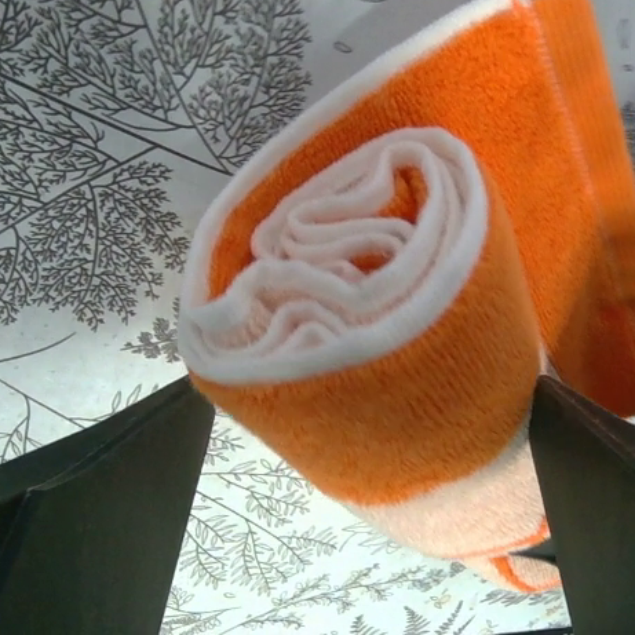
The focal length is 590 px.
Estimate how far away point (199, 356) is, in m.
0.114
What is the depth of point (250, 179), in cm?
12.1
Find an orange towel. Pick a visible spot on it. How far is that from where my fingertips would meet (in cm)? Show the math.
Where the fingertips would meet: pixel (368, 388), depth: about 14.9 cm
Orange towel: pixel (422, 269), depth: about 11.2 cm
Forward = object depth - fingertip depth = 11.2 - 14.9 = -3.7 cm
Right of the fingertips: about 1.1 cm
Down from the fingertips: about -2.7 cm
Straight-line distance = sqrt(forward^2 + right^2 + down^2) = sqrt((-3.7)^2 + 1.1^2 + (-2.7)^2) = 4.7 cm
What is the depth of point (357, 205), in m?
0.118
